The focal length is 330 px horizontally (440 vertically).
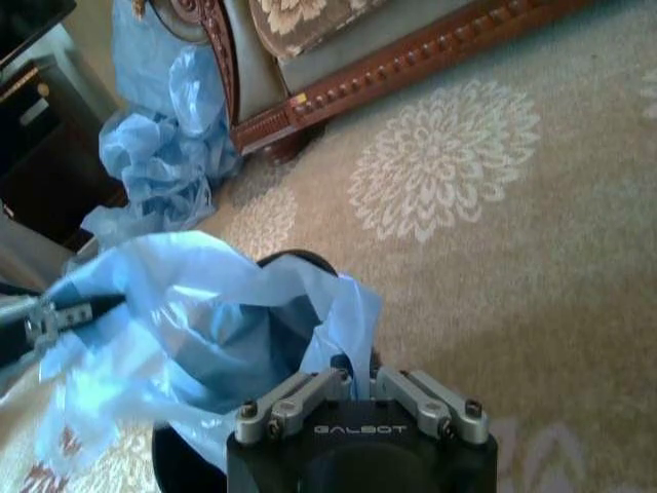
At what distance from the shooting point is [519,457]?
15.79 inches

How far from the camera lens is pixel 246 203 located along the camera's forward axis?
116.6cm

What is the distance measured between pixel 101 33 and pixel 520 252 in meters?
2.456

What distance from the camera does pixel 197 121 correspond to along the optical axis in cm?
118.6

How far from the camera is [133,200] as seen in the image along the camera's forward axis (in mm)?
1249

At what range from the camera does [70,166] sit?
1873mm

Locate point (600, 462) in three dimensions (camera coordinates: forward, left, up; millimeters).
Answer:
(367, -295, -173)

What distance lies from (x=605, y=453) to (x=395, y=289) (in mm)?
345

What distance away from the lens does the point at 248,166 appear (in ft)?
4.396

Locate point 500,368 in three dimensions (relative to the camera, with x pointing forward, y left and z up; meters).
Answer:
(0.469, -0.237, -0.121)

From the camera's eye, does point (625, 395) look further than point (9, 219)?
No

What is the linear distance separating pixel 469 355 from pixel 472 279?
11.1cm

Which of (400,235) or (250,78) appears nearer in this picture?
(400,235)

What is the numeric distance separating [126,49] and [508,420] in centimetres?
165.0

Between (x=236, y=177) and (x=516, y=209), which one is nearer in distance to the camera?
(x=516, y=209)

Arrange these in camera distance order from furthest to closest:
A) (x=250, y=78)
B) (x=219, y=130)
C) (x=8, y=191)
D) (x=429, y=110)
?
(x=8, y=191) → (x=219, y=130) → (x=250, y=78) → (x=429, y=110)

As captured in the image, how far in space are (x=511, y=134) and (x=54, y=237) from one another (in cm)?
223.3

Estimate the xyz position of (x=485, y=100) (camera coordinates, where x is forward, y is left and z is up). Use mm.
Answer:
(816, -375, 281)

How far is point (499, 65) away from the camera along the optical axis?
0.866 metres

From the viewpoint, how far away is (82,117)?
195.8cm

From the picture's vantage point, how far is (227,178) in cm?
136.3

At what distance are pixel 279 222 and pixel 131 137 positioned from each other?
66.0cm

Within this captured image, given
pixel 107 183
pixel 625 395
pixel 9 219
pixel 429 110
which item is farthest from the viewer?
pixel 107 183
